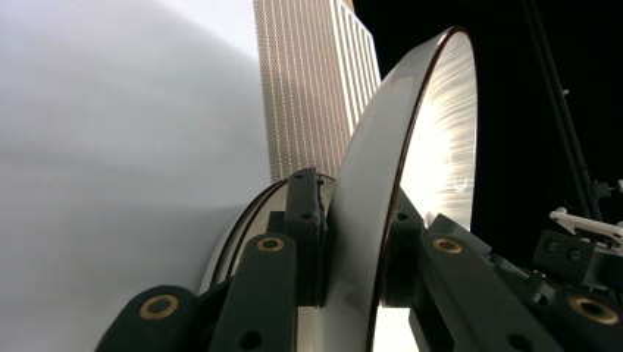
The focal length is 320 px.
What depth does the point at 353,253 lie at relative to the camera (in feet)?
0.239

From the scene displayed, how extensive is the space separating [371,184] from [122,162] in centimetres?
12.1

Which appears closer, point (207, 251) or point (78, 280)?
point (78, 280)

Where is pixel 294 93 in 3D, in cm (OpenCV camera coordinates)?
(-1.5, -7.3, 28.1)

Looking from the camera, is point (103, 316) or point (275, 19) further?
point (275, 19)

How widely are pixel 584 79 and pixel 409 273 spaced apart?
134.8cm

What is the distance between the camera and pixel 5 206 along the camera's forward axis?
0.352 feet

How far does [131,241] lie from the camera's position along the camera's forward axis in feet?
0.457

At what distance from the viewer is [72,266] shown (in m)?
0.120

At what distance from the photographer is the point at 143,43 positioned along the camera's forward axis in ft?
0.540

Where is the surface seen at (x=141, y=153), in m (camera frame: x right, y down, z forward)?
(-0.081, -0.011, 0.152)

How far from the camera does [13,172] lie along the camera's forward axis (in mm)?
111

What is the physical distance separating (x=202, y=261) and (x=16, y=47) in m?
0.118

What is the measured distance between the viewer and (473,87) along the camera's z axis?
0.166 metres

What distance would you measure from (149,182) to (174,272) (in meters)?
0.045

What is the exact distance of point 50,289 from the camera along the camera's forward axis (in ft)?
0.370

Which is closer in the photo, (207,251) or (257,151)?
(207,251)

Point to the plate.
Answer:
(432, 147)
